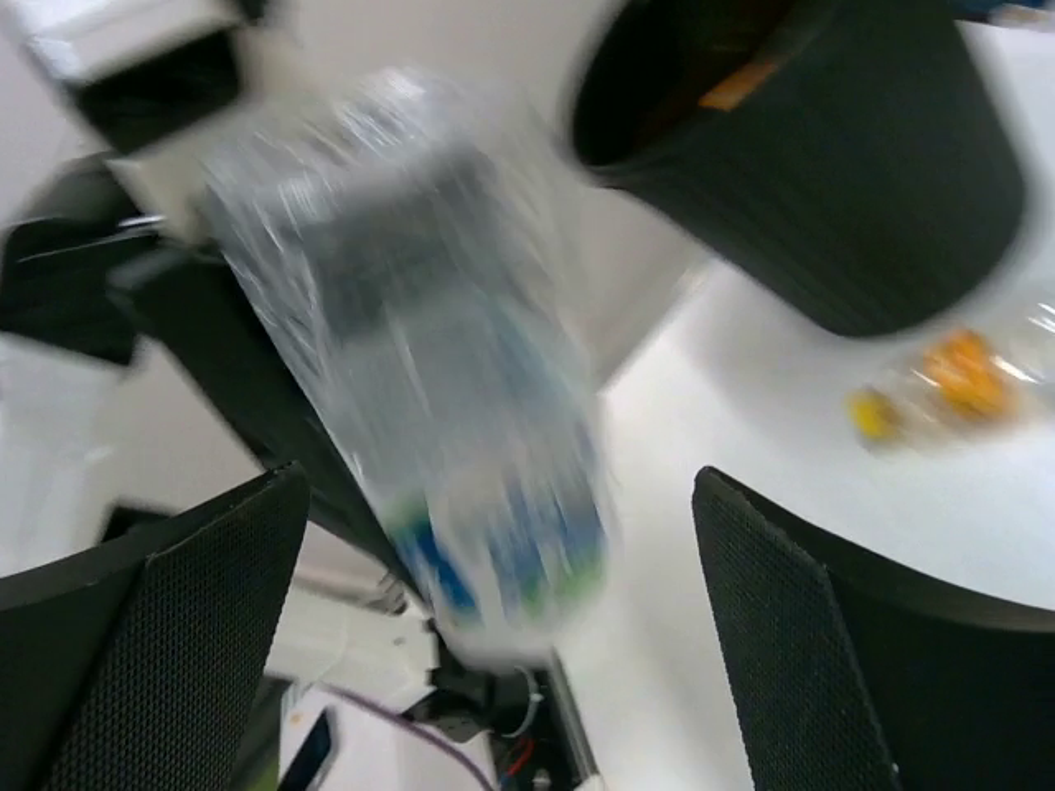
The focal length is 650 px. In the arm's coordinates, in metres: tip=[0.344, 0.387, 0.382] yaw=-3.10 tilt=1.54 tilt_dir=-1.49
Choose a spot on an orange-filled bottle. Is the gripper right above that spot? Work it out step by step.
Orange-filled bottle: pixel (948, 379)
Going straight down, the gripper lands at: (1033, 703)
Error right in the image ≈ 0.032 m (as if seen from straight overhead; perspective puts the point's pixel left of the landing spot)
Error up in the image ≈ 0.197 m
Image right, in the arm's axes = (cos(yaw), sin(yaw)) = (cos(-3.10), sin(-3.10)) = (-0.999, -0.042)
Image up, in the arm's axes = (-sin(yaw), cos(yaw)) = (0.042, -0.999)
Move = error right * image right + error up * image up = 0.032 * (-0.999, -0.042) + 0.197 * (0.042, -0.999) = (-0.024, -0.198) m
New position = tip + move = (0.344, 0.387) + (-0.024, -0.198) = (0.320, 0.189) m
Distance to move = sqrt((-0.024)^2 + (-0.198)^2) = 0.199 m
Lined up (within 0.02 m)? 0.199 >= 0.02, so no
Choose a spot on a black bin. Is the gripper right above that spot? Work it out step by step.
Black bin: pixel (858, 182)
Going straight down, the gripper lands at: (1033, 703)
Error right in the image ≈ 0.057 m (as if seen from straight overhead; perspective puts the point's pixel left of the landing spot)
Error up in the image ≈ 0.260 m
Image right, in the arm's axes = (cos(yaw), sin(yaw)) = (cos(-3.10), sin(-3.10)) = (-0.999, -0.042)
Image up, in the arm's axes = (-sin(yaw), cos(yaw)) = (0.042, -0.999)
Move = error right * image right + error up * image up = 0.057 * (-0.999, -0.042) + 0.260 * (0.042, -0.999) = (-0.046, -0.262) m
New position = tip + move = (0.344, 0.387) + (-0.046, -0.262) = (0.298, 0.125) m
Distance to move = sqrt((-0.046)^2 + (-0.262)^2) = 0.266 m
Lined up (within 0.02 m)? 0.266 >= 0.02, so no
